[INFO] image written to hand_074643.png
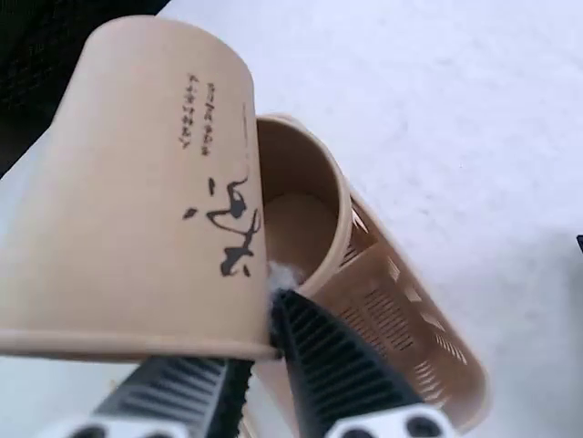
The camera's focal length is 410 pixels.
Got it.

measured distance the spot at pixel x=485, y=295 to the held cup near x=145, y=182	261 millimeters
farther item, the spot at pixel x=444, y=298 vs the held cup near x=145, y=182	the spot at pixel x=444, y=298
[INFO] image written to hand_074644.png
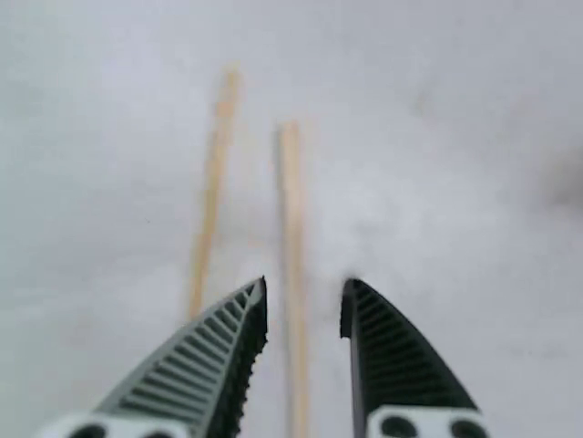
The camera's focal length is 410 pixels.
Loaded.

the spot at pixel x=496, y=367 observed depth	155 millimeters
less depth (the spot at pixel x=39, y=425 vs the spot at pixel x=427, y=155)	the spot at pixel x=427, y=155
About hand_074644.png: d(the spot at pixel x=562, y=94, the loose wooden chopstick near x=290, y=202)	94 millimeters
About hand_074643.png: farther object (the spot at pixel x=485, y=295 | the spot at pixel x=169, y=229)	the spot at pixel x=485, y=295
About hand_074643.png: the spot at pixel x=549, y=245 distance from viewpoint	283 millimeters
